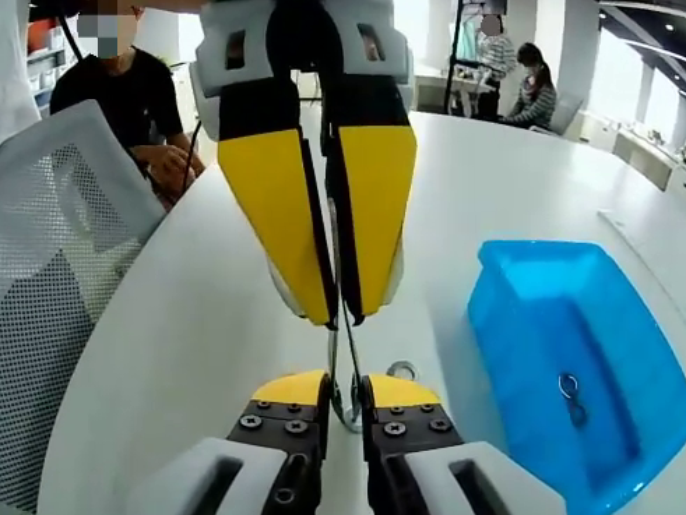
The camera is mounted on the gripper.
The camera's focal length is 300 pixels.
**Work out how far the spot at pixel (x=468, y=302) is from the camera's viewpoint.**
7.2 inches

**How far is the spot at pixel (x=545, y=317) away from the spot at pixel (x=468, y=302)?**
2.7 inches

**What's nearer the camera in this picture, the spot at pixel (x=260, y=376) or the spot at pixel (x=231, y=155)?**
The spot at pixel (x=231, y=155)

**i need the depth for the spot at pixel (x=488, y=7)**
43.6 inches

